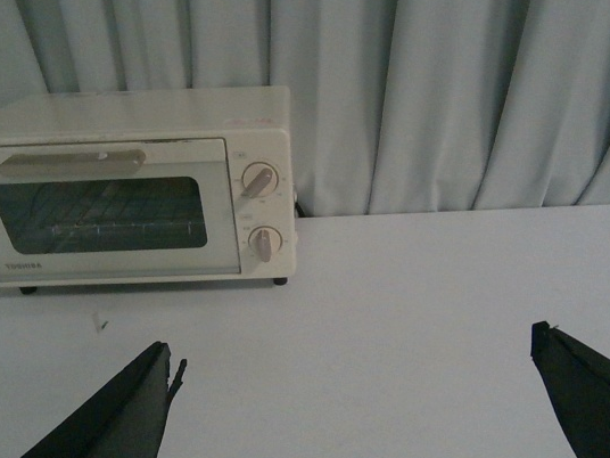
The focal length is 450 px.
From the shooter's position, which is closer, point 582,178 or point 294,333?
point 294,333

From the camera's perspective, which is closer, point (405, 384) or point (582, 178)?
point (405, 384)

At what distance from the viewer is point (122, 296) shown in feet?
1.744

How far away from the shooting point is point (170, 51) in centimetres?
54.0

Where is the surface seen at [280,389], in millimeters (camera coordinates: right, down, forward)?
(-23, 149, 415)

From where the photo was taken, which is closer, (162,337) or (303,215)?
(162,337)

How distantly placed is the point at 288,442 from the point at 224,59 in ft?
1.411

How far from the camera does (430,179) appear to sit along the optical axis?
645 mm

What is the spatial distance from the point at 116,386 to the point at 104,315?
47.0cm

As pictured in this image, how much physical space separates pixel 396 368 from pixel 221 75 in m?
0.396

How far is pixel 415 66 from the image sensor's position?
0.559 meters

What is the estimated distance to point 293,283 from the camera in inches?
21.83

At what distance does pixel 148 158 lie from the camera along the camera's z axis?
0.430 metres

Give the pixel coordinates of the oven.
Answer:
(122, 187)

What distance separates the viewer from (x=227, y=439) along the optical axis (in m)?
0.370

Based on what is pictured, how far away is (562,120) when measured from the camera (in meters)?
0.602

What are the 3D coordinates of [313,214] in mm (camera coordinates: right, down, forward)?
(12, -21, 677)

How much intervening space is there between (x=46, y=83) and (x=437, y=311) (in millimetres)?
549
